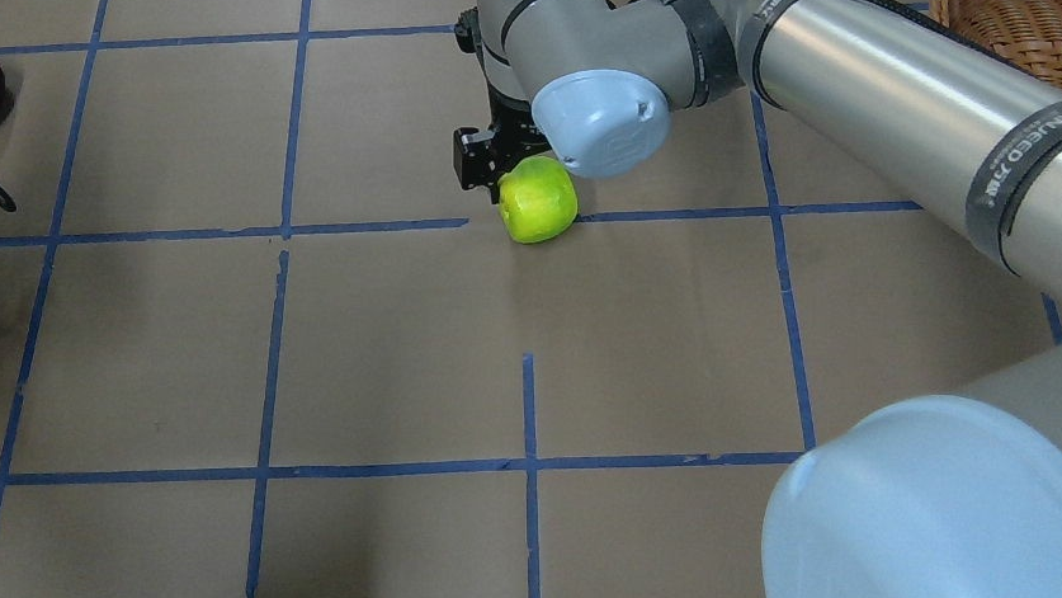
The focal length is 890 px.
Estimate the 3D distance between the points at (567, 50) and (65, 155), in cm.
65.1
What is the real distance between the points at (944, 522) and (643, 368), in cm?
60.7
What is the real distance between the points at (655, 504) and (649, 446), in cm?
5.0
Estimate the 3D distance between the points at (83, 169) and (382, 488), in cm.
47.5
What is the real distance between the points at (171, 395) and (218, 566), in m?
0.164
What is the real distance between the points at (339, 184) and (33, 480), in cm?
39.0
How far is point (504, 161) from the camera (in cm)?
80.3
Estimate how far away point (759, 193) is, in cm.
88.3
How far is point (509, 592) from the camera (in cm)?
74.1
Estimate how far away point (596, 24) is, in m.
0.549
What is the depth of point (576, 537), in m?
0.757
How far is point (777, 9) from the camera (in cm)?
51.9
